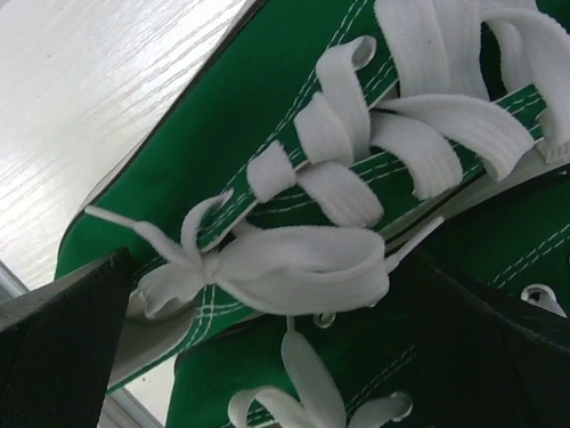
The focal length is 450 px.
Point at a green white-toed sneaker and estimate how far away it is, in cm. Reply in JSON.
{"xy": [356, 101], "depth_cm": 9.9}
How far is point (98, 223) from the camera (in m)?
0.151
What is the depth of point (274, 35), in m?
0.121
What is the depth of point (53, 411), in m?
0.093
